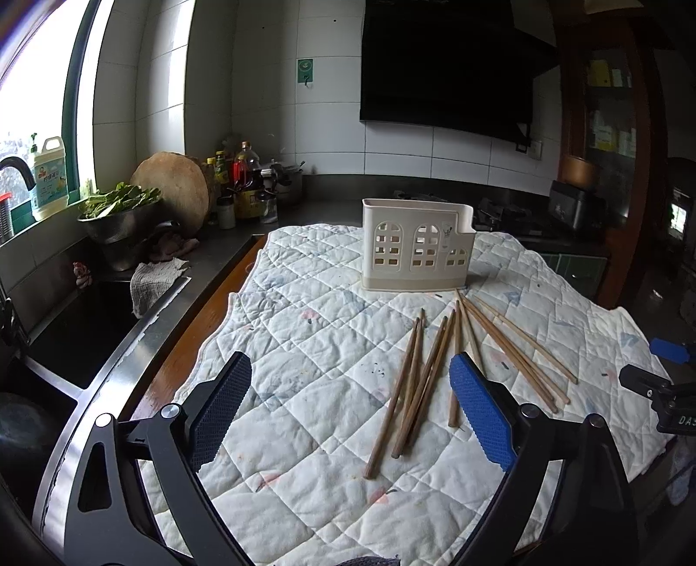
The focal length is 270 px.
**Estimate depth: the surface at <469, 228>. Roughly is fine. Tell me briefly.**
The camera is 44 cm from the surface at <469, 228>.

**Compare the depth of the surface at <454, 315> and the surface at <281, 112>; which is closer to the camera? Tell me briefly.**
It's the surface at <454, 315>.

**Between the surface at <384, 395> and the surface at <215, 173>, which is further from where the shot was taken? Tell me briefly.**
Probably the surface at <215, 173>.

**What's the camera's distance to the surface at <408, 236>? Roughly is fine. Tell me briefly.**
Around 40 cm.

